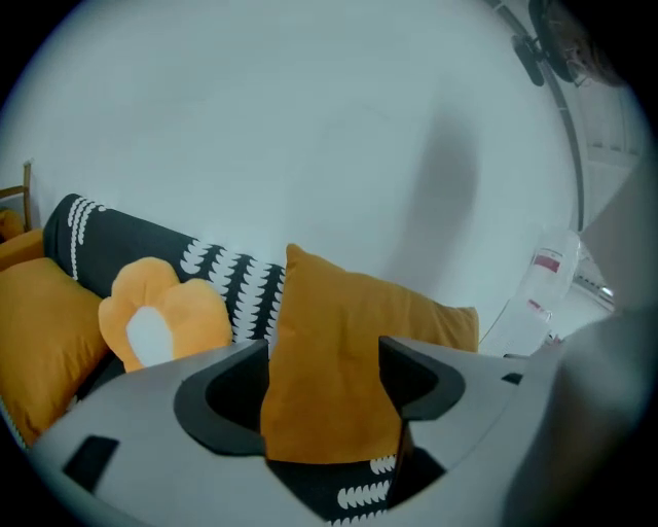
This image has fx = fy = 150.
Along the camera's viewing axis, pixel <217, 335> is 185 millimetres out.
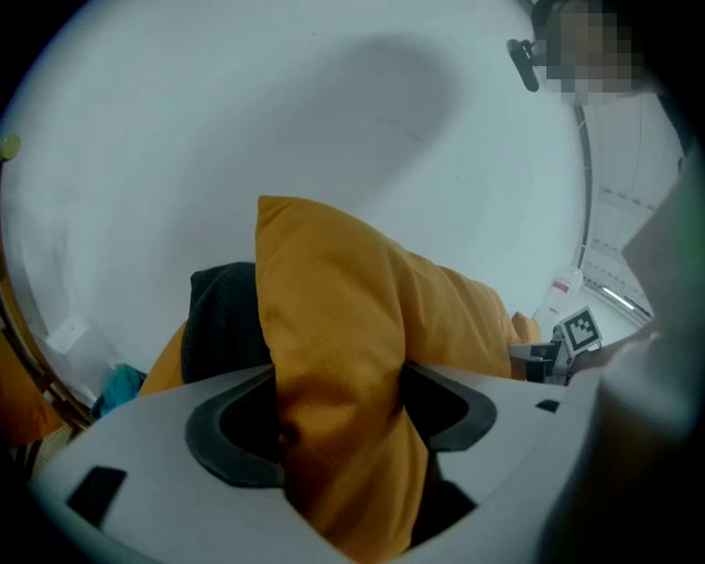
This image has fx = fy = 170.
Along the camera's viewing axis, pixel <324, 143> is 179 millimetres out.
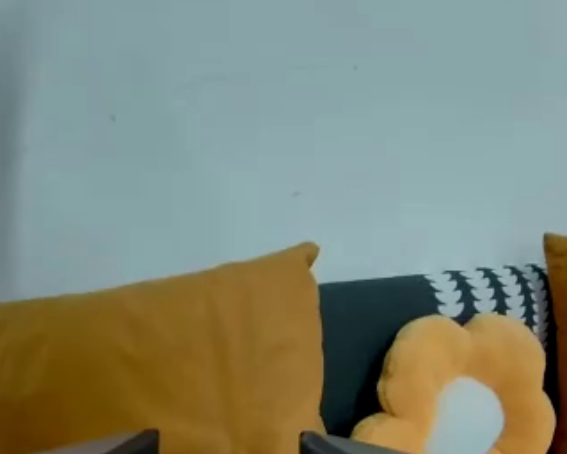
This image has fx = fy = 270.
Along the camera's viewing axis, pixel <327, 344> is 328 millimetres out.
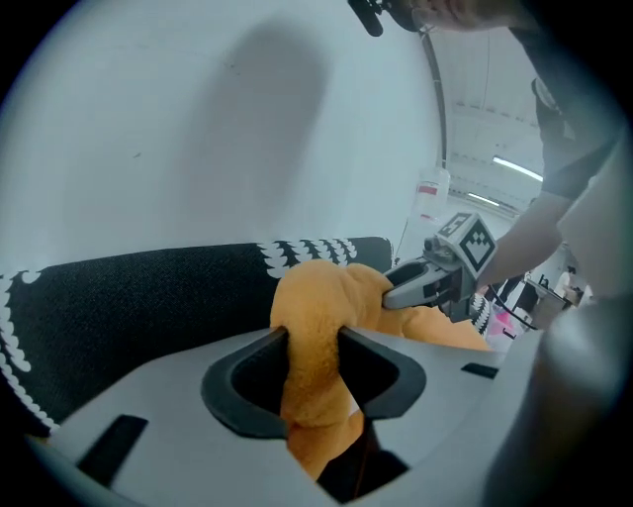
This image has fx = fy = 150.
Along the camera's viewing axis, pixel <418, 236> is 1067 millimetres out.
